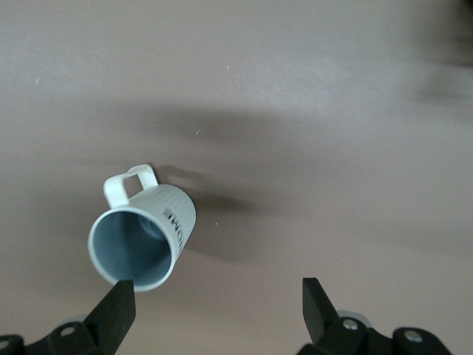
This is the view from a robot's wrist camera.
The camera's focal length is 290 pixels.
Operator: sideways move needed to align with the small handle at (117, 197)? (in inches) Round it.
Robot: Left 4 in
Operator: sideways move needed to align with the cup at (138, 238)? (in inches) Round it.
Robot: Left 4 in
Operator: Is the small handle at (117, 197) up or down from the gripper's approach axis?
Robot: Up
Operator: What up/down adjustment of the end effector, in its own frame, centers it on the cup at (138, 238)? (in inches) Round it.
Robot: Down 1 in
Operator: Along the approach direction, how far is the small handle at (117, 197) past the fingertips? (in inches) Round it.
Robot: 4 in
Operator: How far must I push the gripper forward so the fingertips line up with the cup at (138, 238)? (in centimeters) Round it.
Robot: 16 cm
